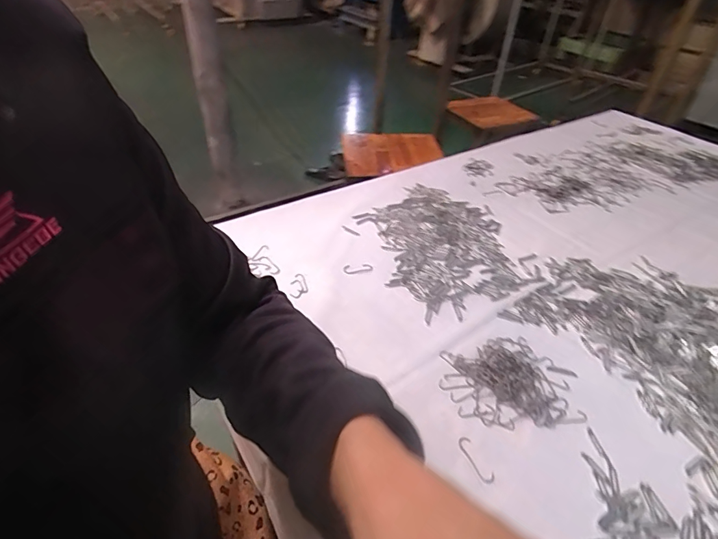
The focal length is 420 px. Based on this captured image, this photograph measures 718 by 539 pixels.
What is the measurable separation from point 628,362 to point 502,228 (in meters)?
0.286

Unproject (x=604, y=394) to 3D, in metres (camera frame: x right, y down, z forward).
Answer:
(0.272, 0.139, 0.468)

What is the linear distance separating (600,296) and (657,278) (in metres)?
0.115

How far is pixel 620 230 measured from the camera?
71.2cm

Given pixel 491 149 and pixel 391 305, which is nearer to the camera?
pixel 391 305

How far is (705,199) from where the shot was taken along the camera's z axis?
0.816m

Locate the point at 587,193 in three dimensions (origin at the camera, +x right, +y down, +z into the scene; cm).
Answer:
(43.5, -14.4, 80.4)

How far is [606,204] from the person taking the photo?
30.60 inches

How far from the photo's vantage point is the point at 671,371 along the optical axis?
1.581 feet

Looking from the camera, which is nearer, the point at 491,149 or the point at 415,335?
the point at 415,335

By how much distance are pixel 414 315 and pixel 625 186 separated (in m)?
0.592

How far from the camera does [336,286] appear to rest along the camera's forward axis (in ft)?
1.903

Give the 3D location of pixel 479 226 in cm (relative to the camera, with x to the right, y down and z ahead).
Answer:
(19.9, -7.0, 69.8)

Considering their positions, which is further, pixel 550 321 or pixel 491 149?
pixel 491 149

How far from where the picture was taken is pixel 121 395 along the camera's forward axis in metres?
0.205

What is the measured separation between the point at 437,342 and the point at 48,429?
15.73 inches

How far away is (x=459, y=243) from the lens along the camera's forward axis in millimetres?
663

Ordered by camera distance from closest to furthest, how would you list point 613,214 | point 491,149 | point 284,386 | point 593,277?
1. point 284,386
2. point 593,277
3. point 613,214
4. point 491,149

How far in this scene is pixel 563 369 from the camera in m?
0.491

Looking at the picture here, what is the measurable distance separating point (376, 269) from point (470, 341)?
0.172 m

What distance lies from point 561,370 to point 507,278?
157 mm

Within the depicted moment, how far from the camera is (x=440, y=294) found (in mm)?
575

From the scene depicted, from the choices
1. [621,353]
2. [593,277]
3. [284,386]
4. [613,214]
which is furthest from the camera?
[613,214]
